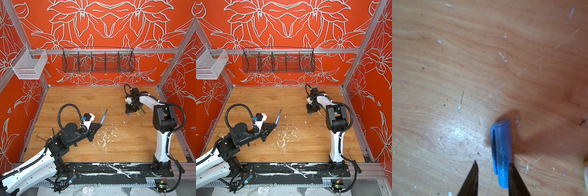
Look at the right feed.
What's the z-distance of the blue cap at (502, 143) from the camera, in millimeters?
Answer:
approximately 93 mm
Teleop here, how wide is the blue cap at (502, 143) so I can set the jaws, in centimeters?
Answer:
approximately 1.8 cm
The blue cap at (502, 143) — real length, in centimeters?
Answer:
approximately 5.7 cm
